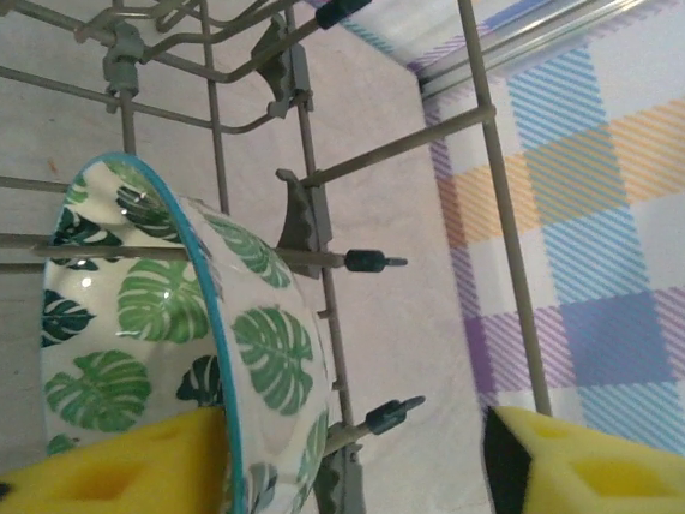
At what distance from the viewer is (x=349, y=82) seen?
1.332 ft

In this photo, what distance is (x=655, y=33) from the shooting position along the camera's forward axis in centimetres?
45.3

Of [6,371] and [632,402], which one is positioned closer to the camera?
[6,371]

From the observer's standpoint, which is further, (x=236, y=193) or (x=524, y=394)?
(x=524, y=394)

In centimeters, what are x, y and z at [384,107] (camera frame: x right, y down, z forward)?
(4.0, -14.2, 44.6)

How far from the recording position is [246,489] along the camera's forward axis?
7.9 cm

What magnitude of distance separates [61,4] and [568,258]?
481 millimetres

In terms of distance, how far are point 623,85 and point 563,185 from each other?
0.11 meters

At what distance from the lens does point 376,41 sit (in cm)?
49.5

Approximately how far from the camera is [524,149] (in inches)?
20.77

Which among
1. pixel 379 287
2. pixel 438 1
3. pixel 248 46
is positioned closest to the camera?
pixel 248 46

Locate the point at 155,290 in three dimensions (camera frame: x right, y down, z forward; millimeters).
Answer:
(-68, 12, 171)

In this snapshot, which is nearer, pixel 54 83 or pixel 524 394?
pixel 54 83

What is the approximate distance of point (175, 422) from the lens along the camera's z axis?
8.3 centimetres

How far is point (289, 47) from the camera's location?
0.641 feet

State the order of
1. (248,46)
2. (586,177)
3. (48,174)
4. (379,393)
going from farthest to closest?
(586,177) > (379,393) > (248,46) > (48,174)

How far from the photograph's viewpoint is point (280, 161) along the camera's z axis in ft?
1.03

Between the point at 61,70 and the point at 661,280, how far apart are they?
0.51 metres

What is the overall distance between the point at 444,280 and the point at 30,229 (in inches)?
14.29

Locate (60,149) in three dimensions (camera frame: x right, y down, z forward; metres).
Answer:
(-0.120, -0.046, 0.199)

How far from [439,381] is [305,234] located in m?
0.28

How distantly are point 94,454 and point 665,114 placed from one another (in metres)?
0.54

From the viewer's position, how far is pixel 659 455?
68 mm
